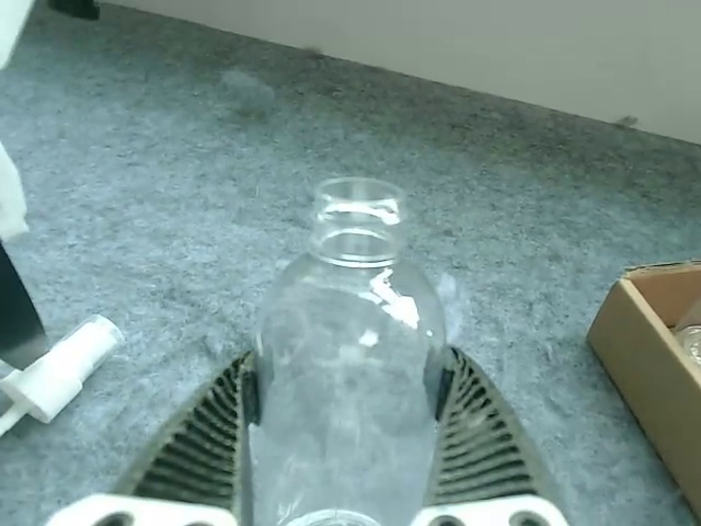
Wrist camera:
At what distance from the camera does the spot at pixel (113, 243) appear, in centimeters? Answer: Maybe 26.0 centimetres.
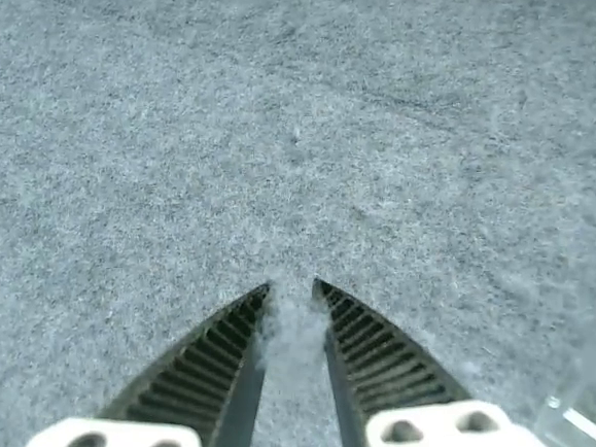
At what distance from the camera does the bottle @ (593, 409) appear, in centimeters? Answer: Maybe 14.5 centimetres.
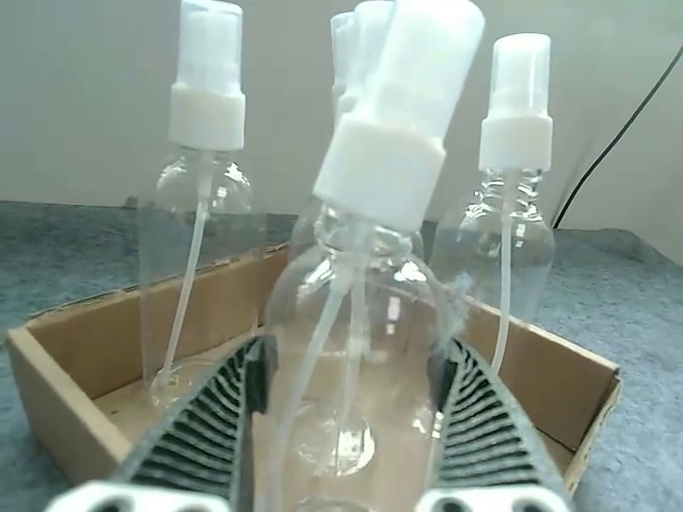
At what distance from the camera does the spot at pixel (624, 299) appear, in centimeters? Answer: Maybe 35.4 centimetres.
